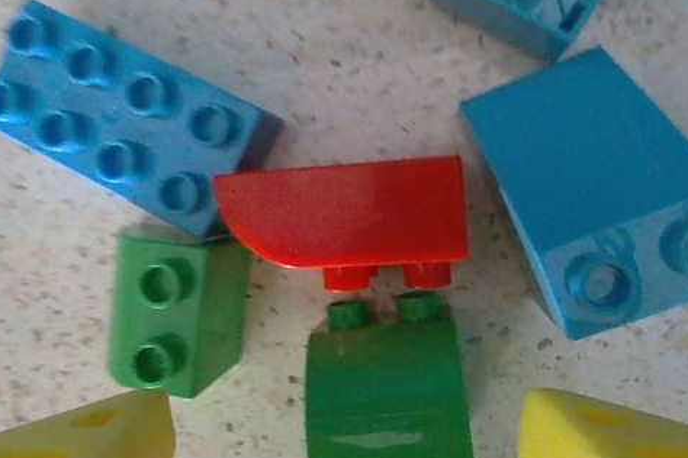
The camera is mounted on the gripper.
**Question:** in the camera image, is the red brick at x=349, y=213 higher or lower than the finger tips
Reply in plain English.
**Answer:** The red brick at x=349, y=213 is higher in the camera image.

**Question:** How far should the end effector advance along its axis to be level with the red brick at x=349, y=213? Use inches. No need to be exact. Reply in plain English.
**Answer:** The along-axis distance from the fingertips to the red brick at x=349, y=213 works out to 1 in.

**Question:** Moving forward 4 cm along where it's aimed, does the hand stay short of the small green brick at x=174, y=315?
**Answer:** no

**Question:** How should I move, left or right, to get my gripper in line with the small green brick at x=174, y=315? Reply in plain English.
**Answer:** Compared with the jaws, the small green brick at x=174, y=315 is off to the left.

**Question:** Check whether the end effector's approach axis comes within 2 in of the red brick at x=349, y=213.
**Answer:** yes

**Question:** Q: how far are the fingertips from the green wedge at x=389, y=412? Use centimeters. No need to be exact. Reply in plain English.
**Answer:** The separation between the fingertips and the green wedge at x=389, y=412 measures 2 cm.

